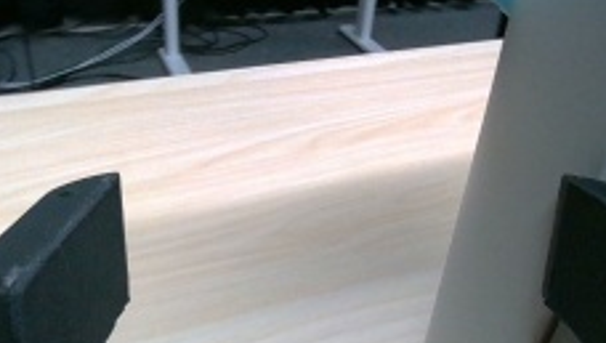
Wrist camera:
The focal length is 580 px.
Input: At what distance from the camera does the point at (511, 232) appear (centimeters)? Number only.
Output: 12.0
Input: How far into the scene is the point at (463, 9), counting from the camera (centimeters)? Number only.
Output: 270.7
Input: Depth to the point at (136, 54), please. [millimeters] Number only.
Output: 2027
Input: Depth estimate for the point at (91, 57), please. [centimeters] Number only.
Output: 197.6
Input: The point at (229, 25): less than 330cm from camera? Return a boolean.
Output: true
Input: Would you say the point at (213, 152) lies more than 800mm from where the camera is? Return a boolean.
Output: false
